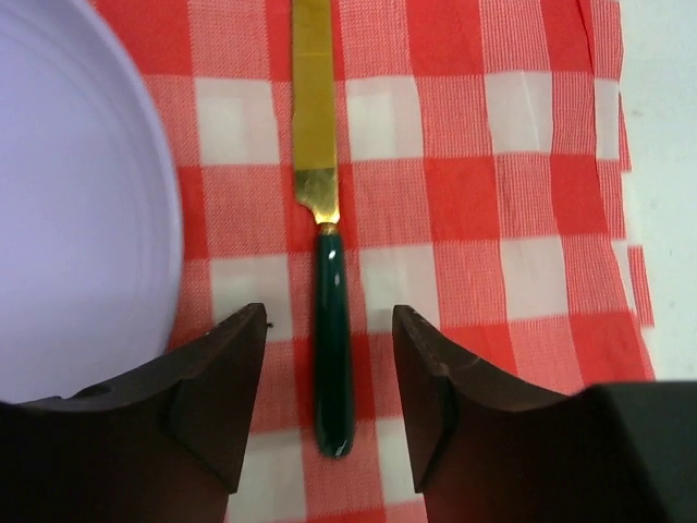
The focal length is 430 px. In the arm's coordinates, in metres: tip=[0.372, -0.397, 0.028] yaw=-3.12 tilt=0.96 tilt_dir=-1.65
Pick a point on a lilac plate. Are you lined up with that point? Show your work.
Lilac plate: at (76, 218)
Going straight down, the gripper lands at: (333, 313)
Gap right in the picture ≈ -0.086 m
Gap up in the picture ≈ 0.033 m
Picture right, in the arm's axes = (cos(yaw), sin(yaw)) = (cos(-3.12), sin(-3.12)) = (-1.000, -0.022)
Picture up, in the arm's axes = (-sin(yaw), cos(yaw)) = (0.022, -1.000)
Move = gap right × picture right + gap up × picture up = -0.086 × (-1.000, -0.022) + 0.033 × (0.022, -1.000) = (0.087, -0.031) m
New position = tip + move = (0.372, -0.397) + (0.087, -0.031) = (0.459, -0.428) m
Length of the move = √(0.087² + (-0.031)²) = 0.092 m
Lined up (within 0.02 m)? 0.092 ≥ 0.02, so no
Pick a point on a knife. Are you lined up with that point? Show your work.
Knife: at (319, 213)
Going straight down, the gripper lands at: (333, 313)
Gap right in the picture ≈ -0.004 m
Gap up in the picture ≈ 0.036 m
Picture right, in the arm's axes = (cos(yaw), sin(yaw)) = (cos(-3.12), sin(-3.12)) = (-1.000, -0.022)
Picture up, in the arm's axes = (-sin(yaw), cos(yaw)) = (0.022, -1.000)
Move = gap right × picture right + gap up × picture up = -0.004 × (-1.000, -0.022) + 0.036 × (0.022, -1.000) = (0.005, -0.036) m
New position = tip + move = (0.372, -0.397) + (0.005, -0.036) = (0.377, -0.433) m
Length of the move = √(0.005² + (-0.036)²) = 0.036 m
Lined up (within 0.02 m)? 0.036 ≥ 0.02, so no
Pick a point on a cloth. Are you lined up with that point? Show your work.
Cloth: at (468, 207)
Going straight down, the gripper lands at: (333, 313)
Gap right in the picture ≈ 0.053 m
Gap up in the picture ≈ 0.040 m
Picture right, in the arm's axes = (cos(yaw), sin(yaw)) = (cos(-3.12), sin(-3.12)) = (-1.000, -0.022)
Picture up, in the arm's axes = (-sin(yaw), cos(yaw)) = (0.022, -1.000)
Move = gap right × picture right + gap up × picture up = 0.053 × (-1.000, -0.022) + 0.040 × (0.022, -1.000) = (-0.052, -0.041) m
New position = tip + move = (0.372, -0.397) + (-0.052, -0.041) = (0.320, -0.438) m
Length of the move = √((-0.052)² + (-0.041)²) = 0.066 m
Lined up (within 0.02 m)? 0.066 ≥ 0.02, so no
